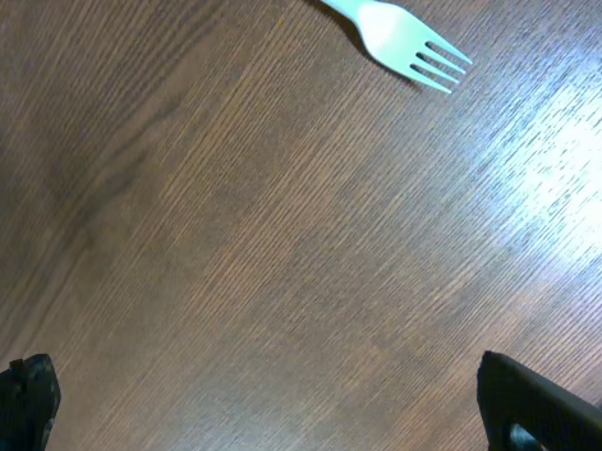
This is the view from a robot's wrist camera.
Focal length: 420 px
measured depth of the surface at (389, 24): 8 inches
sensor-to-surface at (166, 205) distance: 9 inches
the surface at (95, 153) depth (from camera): 9 inches
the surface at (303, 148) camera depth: 9 inches
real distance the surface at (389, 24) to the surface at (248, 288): 6 inches
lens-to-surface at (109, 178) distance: 9 inches
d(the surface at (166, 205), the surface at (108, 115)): 2 inches
